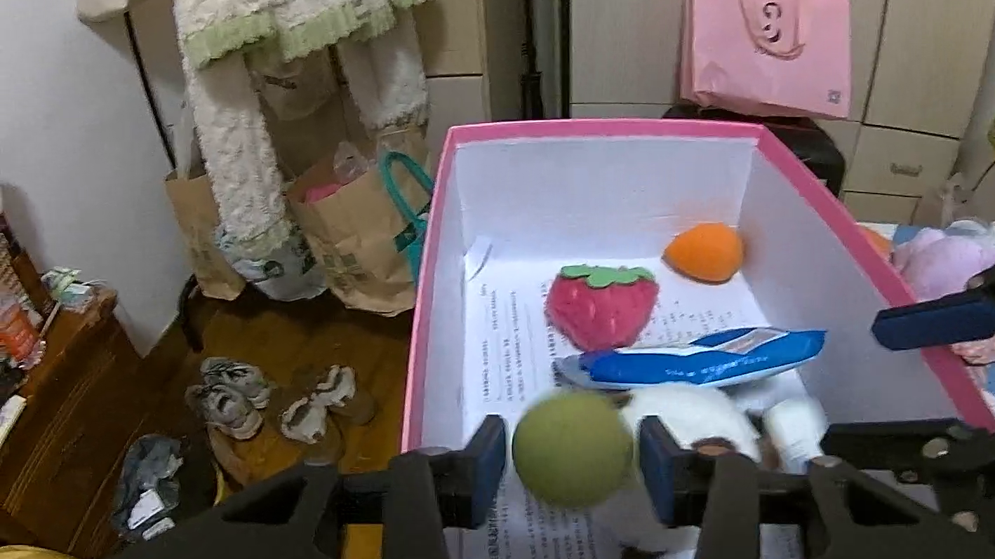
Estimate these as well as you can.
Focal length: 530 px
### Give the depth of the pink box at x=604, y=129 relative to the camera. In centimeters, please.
Approximately 30.7 cm.

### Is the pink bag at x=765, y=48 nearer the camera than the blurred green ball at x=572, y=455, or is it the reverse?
The nearer one is the blurred green ball.

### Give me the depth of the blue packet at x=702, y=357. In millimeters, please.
I'd estimate 230 mm.

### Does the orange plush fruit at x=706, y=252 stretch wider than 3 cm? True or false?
True

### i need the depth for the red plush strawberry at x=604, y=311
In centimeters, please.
About 29.0 cm.

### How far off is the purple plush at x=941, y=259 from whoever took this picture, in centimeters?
30.4 cm from the camera.

